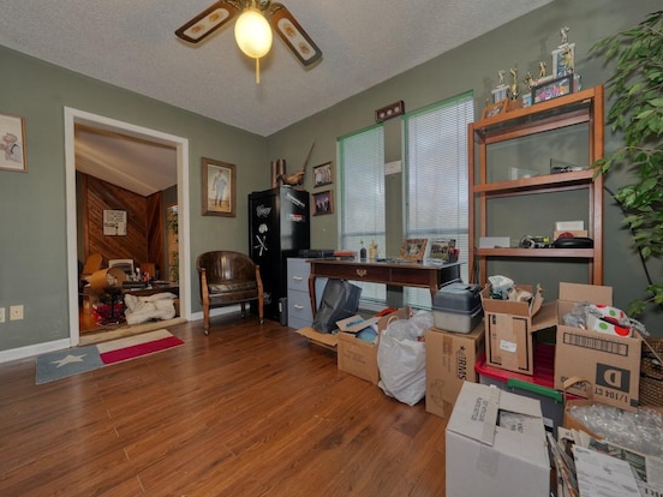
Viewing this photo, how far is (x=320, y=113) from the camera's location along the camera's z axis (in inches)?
133

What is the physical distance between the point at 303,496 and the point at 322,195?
9.44 ft

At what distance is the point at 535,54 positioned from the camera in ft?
6.59

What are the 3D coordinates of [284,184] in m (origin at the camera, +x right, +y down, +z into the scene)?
(-0.67, -0.88, 3.59)

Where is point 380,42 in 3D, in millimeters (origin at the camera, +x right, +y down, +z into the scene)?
(397, -1736, 2239)

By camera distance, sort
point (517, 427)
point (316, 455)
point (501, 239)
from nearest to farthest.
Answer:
point (517, 427)
point (316, 455)
point (501, 239)

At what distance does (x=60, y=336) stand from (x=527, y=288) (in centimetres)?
390

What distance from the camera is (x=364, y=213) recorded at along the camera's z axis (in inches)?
122

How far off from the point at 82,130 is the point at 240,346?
151 inches

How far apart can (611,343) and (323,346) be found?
179cm

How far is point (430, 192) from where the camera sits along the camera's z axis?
258cm

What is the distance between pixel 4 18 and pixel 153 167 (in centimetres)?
326

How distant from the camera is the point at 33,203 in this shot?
2219mm

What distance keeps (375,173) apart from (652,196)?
6.62 feet

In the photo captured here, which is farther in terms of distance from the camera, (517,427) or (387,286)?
(387,286)

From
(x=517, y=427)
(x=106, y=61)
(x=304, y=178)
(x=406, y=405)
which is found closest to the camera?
(x=517, y=427)

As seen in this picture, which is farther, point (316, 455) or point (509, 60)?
point (509, 60)

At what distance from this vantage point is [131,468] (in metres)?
1.11

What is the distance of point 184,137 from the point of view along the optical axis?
319 cm

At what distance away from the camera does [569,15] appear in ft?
6.13

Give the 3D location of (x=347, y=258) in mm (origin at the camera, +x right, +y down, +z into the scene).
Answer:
(155, 103, 2786)

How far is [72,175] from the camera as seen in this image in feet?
7.96

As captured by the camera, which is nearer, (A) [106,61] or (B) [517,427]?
(B) [517,427]
